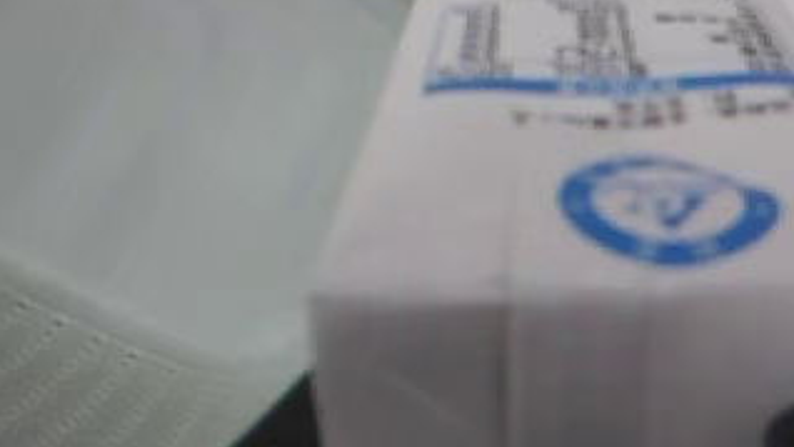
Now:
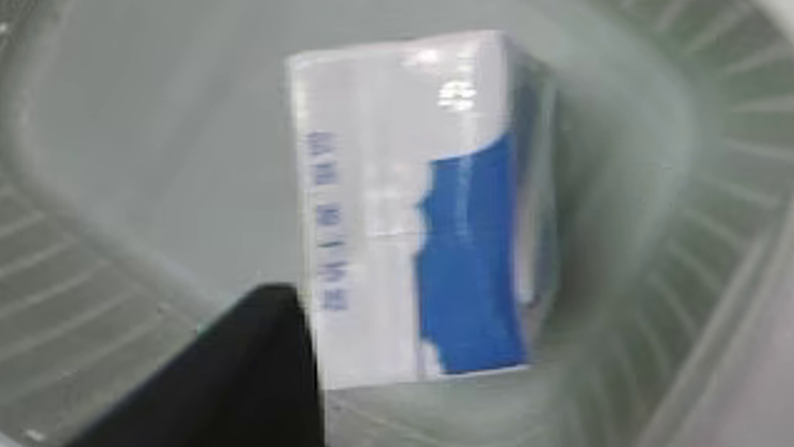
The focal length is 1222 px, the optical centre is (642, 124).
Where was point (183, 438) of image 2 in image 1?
on the gripper
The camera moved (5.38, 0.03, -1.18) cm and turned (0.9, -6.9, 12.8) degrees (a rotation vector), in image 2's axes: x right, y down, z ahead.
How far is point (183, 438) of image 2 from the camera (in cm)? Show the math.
Same point in image 1: it moves with the camera, so can't triangulate
Depth: about 8.9 cm
